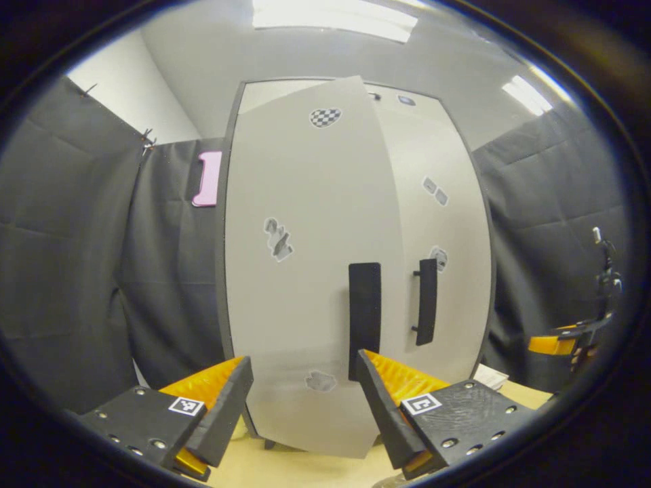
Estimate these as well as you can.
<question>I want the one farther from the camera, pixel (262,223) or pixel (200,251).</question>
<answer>pixel (200,251)</answer>
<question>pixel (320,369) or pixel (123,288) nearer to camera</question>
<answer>pixel (320,369)</answer>
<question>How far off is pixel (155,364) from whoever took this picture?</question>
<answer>~58.9 centimetres</answer>
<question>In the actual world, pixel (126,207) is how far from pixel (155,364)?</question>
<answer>~84.3 centimetres</answer>
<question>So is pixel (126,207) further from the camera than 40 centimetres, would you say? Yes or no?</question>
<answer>yes</answer>
